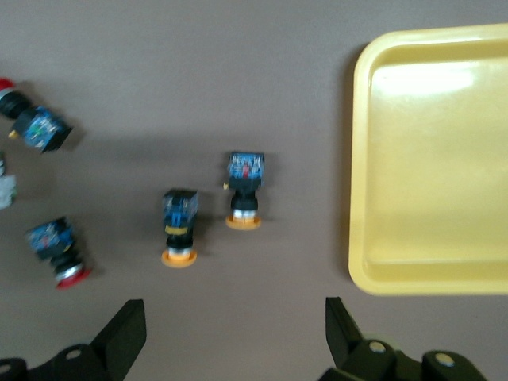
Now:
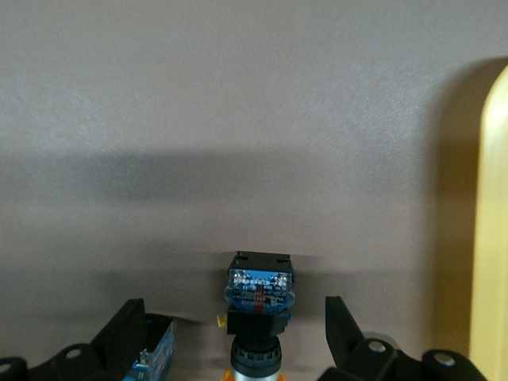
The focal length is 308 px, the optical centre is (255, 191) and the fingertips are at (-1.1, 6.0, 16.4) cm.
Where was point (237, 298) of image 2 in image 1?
[234, 171]
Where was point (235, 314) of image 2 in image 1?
[233, 179]
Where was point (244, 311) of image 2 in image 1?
[238, 177]
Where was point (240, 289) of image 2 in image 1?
[235, 166]
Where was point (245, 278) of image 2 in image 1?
[238, 158]
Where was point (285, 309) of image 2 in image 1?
[259, 176]
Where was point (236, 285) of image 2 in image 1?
[234, 164]
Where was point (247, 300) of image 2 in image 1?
[239, 171]
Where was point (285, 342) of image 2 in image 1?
[259, 196]
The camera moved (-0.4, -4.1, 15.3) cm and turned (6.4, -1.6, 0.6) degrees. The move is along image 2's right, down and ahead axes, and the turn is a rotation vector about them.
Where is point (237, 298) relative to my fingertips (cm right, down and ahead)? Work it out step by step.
Match in image 1: (234, 171)
Lens distortion: small
Corrected for the turn = (234, 171) rotated by (-6.4, 1.6, -0.6) degrees = (243, 206)
Shift in y = 206 - 298 = -92 px
Pixels from centre = 206 - 191 = 15 px
Depth = (focal length * move down - pixels from centre * move ahead) / shift = (308 * (-4.1) - 15 * 15.3) / (-92) = (-1262.8 - 229.5) / (-92) = -1492.3 / (-92) = 16.2 cm
Right of the camera = (x - centre x) * depth / focal length = (237 - 255) * 16.2 / 308 = -0.9 cm
Down from the camera = (y - centre y) * depth / focal length = (298 - 191) * 16.2 / 308 = 5.6 cm
From the fingertips = (right, down, depth) - fingertips = (-0.9, 5.6, 16.2) - (-1.1, 6.0, 16.4) = (0.2, -0.4, -0.2) cm
Between the fingers? yes
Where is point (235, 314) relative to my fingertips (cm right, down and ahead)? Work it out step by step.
Match in image 1: (233, 179)
Lens distortion: small
Corrected for the turn = (233, 179) rotated by (-6.4, 1.6, -0.6) degrees = (242, 214)
Shift in y = 214 - 314 = -100 px
Pixels from centre = 214 - 191 = 23 px
Depth = (focal length * move down - pixels from centre * move ahead) / shift = (308 * (-4.1) - 23 * 15.3) / (-100) = (-1262.8 - 351.9) / (-100) = -1614.7 / (-100) = 16.1 cm
Right of the camera = (x - centre x) * depth / focal length = (235 - 255) * 16.1 / 308 = -1.0 cm
Down from the camera = (y - centre y) * depth / focal length = (314 - 191) * 16.1 / 308 = 6.4 cm
From the fingertips = (right, down, depth) - fingertips = (-1.0, 6.4, 16.1) - (-1.1, 6.0, 16.4) = (0.1, 0.4, -0.3) cm
Between the fingers? yes
